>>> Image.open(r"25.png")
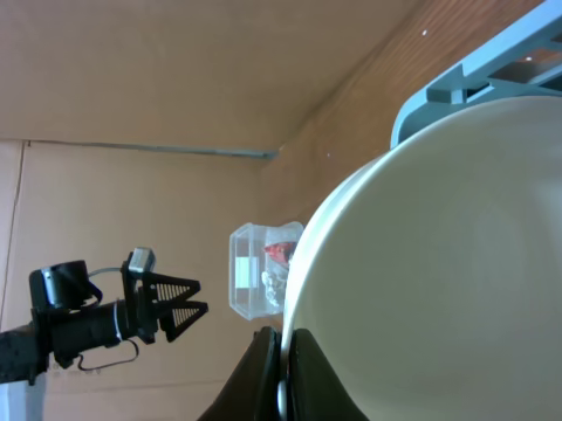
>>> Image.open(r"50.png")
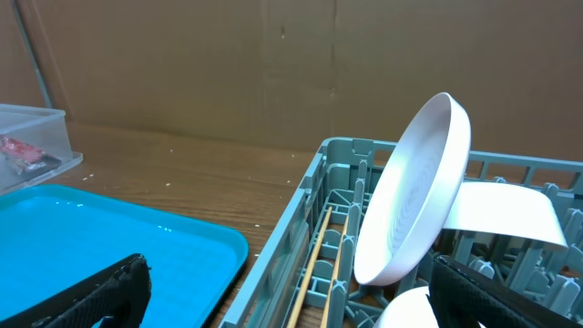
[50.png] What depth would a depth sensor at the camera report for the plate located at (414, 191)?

The distance from the camera to the plate located at (414, 191) is 29.0cm.

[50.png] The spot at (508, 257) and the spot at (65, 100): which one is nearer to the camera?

Between the spot at (508, 257) and the spot at (65, 100), the one closer to the camera is the spot at (508, 257).

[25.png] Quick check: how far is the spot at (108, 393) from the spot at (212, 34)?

The actual distance between the spot at (108, 393) and the spot at (212, 34) is close to 101.8cm.

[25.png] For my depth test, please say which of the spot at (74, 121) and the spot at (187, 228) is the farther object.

Out of the spot at (74, 121) and the spot at (187, 228), the one further from the camera is the spot at (187, 228).

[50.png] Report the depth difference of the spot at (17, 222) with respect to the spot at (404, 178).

Along the viewing axis, the spot at (17, 222) lies beyond the spot at (404, 178) by 9.1cm.

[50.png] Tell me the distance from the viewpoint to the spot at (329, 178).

The scene depth at the spot at (329, 178) is 44.8cm.

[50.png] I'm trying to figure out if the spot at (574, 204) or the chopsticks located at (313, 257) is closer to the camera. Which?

Between the spot at (574, 204) and the chopsticks located at (313, 257), the lens is nearest to the chopsticks located at (313, 257).

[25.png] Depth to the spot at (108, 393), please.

The spot at (108, 393) lies at roughly 104.7cm from the camera.

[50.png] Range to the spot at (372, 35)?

The distance between the camera and the spot at (372, 35) comes out to 52.5cm.

